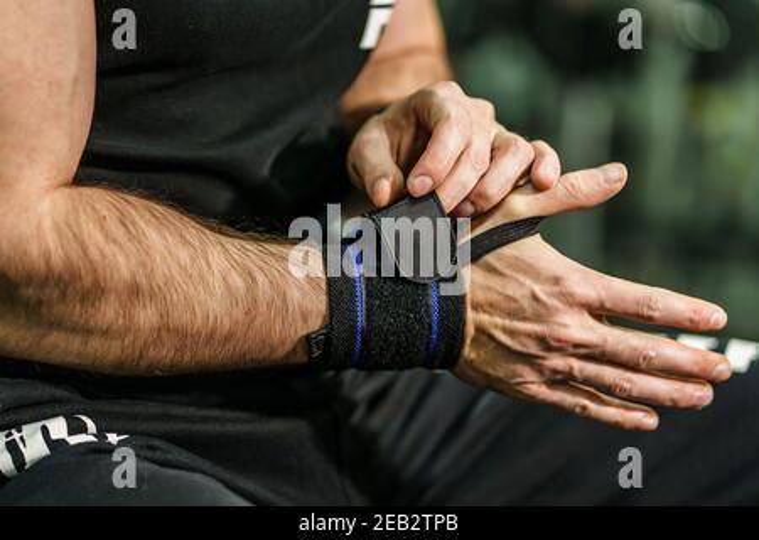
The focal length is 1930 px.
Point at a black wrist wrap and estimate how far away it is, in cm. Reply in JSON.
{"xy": [400, 297], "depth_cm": 120.1}
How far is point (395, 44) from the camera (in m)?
1.53
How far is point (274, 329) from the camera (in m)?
1.19
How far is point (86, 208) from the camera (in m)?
1.14
